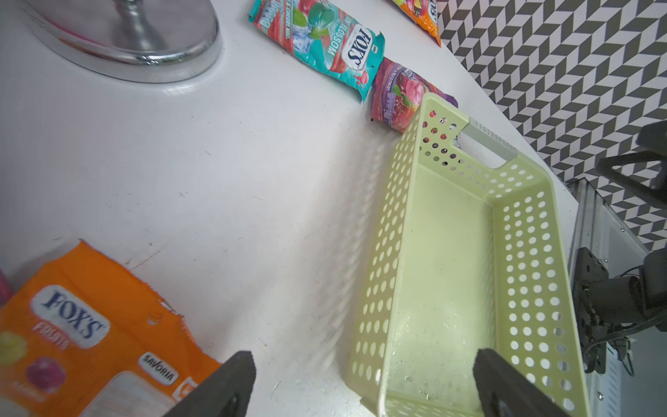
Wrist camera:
Input: Between the spot at [578, 321] and the orange bag at pixel [83, 342], what's closest to the camera?
a: the orange bag at pixel [83, 342]
b: the spot at [578, 321]
Output: a
Input: In terms of depth, which comes first from the camera: the spot at [275, 205] or the spot at [326, 162]?
a: the spot at [275, 205]
b: the spot at [326, 162]
Output: a
Input: From the camera, how far is the spot at [418, 379]?
a: 108.1 cm
b: 22.0 cm
c: 63.6 cm
d: 37.4 cm
Output: b
Input: Find the difference in distance from the camera, the spot at [533, 86] versus the spot at [258, 139].
a: 66.7 cm
b: 40.1 cm
c: 24.1 cm
d: 14.4 cm
Output: c
